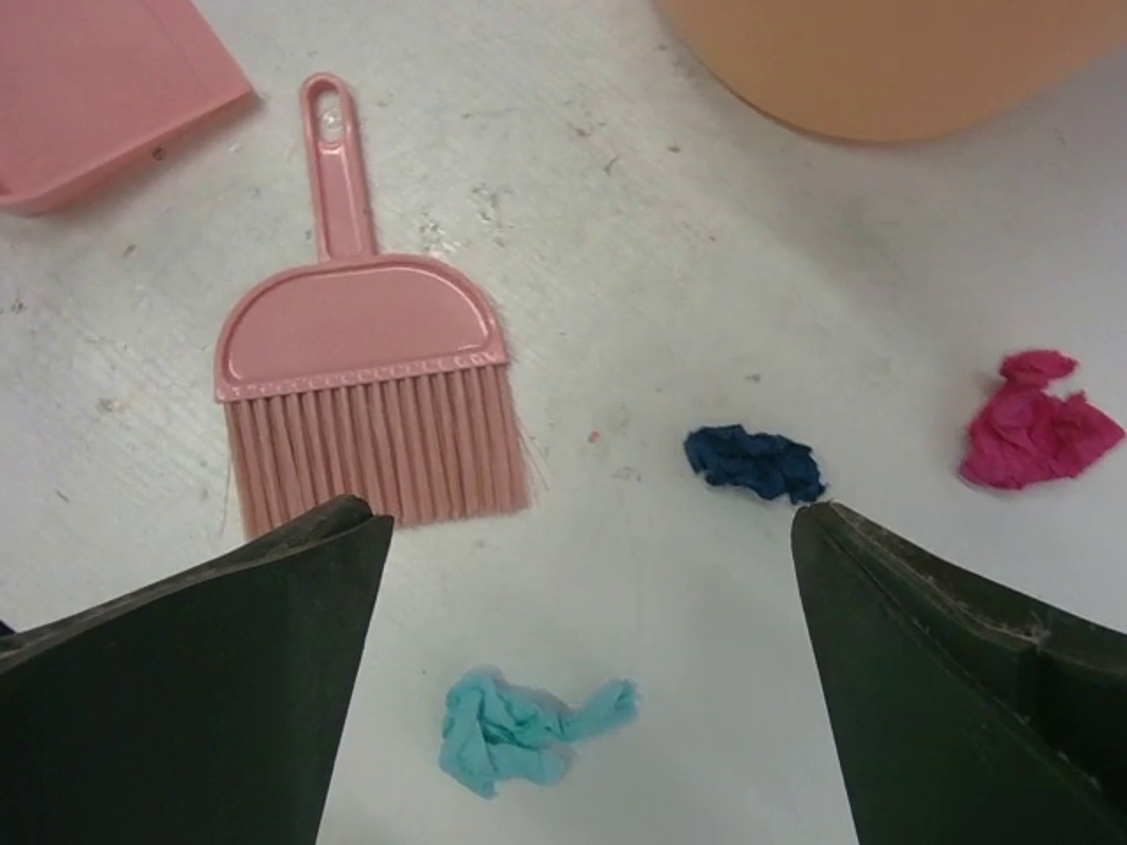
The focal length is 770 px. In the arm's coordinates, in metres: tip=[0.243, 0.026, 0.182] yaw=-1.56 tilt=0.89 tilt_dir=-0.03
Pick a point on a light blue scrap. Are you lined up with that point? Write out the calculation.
Light blue scrap: pixel (520, 726)
Spot straight below the gripper: (569, 471)
Offset right in the picture ~ -0.020 m
Offset up in the picture ~ -0.107 m
Picture right, in the arm's axes = (cos(yaw), sin(yaw)) = (cos(-1.56), sin(-1.56)) = (0.011, -1.000)
Picture up, in the arm's axes = (-sin(yaw), cos(yaw)) = (1.000, 0.011)
Move = offset right * picture right + offset up * picture up = -0.020 * (0.011, -1.000) + (-0.107) * (1.000, 0.011) = (-0.107, 0.019) m
New position = tip + move = (0.243, 0.026) + (-0.107, 0.019) = (0.136, 0.045) m
Length of the move = sqrt((-0.107)**2 + 0.019**2) = 0.109 m
Lined up (within 0.02 m)? 0.109 >= 0.02, so no
